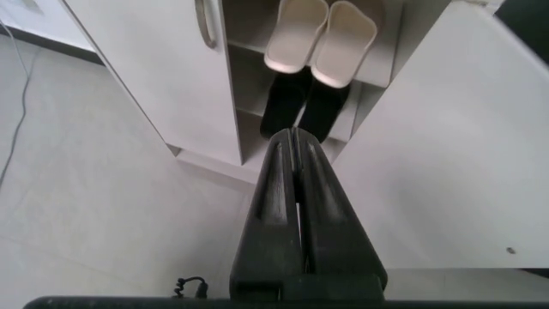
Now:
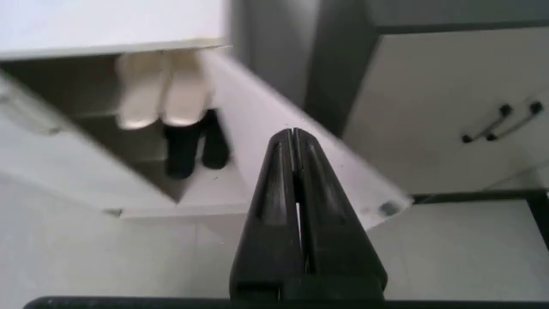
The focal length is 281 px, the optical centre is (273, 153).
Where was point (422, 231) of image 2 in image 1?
[481, 270]
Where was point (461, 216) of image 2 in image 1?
[530, 272]
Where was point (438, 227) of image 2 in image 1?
[501, 273]
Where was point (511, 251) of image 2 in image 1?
out of view
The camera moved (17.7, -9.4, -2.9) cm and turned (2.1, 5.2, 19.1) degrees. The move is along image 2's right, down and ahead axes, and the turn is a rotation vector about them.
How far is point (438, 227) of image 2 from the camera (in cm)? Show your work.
In image 1: (501, 273)
Lens distortion: small
Without the rotation = (501, 273) rotated by (-2.1, -5.2, -19.1) degrees = (490, 203)
Disparity in x = 490 - 438 = 52 px
Pixels from centre = 490 - 273 = 217 px
Depth = (focal length * move right - pixels from centre * move ahead) / disparity = (281 * 17.7 - 217 * (-2.9)) / 52 = (4973.7 - (-629.3)) / 52 = 5603 / 52 = 107.8 cm
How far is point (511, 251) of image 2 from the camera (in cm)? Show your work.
In image 1: out of view, so can't triangulate
Estimated depth ~ 100.9 cm
